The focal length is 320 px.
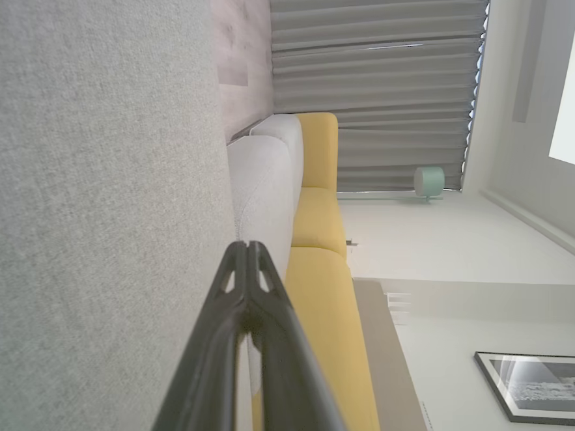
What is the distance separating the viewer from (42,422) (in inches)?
4.53

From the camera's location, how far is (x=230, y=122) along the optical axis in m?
1.778

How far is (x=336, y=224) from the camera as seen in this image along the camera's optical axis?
2156mm

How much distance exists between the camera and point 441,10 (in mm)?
3204

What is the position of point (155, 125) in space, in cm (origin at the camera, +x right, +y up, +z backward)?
(-8.6, 5.9, -20.2)

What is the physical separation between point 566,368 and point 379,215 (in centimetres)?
172.5

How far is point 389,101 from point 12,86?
376.7 centimetres

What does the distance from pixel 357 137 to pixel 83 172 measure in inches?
146.14

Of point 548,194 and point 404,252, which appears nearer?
point 404,252

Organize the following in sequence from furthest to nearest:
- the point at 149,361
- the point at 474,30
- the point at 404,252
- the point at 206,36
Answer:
1. the point at 474,30
2. the point at 404,252
3. the point at 206,36
4. the point at 149,361

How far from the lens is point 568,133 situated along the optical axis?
2.720 meters

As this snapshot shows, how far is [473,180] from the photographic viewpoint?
372.3cm

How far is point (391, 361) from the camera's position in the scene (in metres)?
1.441

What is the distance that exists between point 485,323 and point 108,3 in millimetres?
2469

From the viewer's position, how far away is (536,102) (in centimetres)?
307.1

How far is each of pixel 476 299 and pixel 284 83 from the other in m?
2.670

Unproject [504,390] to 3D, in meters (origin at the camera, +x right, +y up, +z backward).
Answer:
(1.048, -0.850, -1.623)

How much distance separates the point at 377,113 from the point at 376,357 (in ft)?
9.078

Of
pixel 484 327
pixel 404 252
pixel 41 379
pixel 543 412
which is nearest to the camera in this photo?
pixel 41 379

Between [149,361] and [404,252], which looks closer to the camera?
[149,361]

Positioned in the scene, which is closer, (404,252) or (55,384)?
(55,384)

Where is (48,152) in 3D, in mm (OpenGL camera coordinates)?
(-98, 26, -119)

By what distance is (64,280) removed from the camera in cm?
12.6
